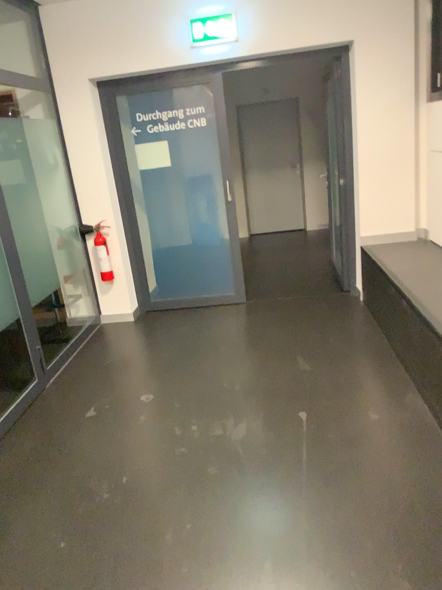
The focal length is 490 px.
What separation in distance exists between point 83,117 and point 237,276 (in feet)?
6.18

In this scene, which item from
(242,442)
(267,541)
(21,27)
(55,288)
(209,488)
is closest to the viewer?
(267,541)

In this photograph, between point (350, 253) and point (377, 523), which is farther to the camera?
point (350, 253)

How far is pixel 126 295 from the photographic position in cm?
445

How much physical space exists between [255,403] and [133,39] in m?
2.92

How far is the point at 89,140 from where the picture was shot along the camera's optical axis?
4020mm

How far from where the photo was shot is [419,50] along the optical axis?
3.65 meters

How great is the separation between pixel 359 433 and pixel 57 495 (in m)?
1.46

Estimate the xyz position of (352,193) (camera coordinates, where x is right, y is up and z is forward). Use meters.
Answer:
(1.08, 0.77, 3.96)

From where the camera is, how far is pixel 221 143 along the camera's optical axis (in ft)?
13.6

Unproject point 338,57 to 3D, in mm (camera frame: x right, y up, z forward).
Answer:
(942, 1835, 3877)

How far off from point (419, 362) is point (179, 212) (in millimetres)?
2440

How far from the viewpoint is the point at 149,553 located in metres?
1.86

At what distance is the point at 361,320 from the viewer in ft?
12.5

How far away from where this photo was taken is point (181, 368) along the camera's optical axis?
11.1 feet

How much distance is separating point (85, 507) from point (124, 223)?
8.98ft

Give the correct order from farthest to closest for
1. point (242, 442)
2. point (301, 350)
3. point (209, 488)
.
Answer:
point (301, 350), point (242, 442), point (209, 488)

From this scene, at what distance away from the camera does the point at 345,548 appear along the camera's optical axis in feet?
5.79

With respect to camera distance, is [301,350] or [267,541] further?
[301,350]

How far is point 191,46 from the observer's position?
3764 mm

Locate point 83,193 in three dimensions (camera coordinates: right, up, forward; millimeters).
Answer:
(-1167, 807, 4148)

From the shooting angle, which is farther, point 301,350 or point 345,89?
point 345,89

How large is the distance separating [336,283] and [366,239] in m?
0.96
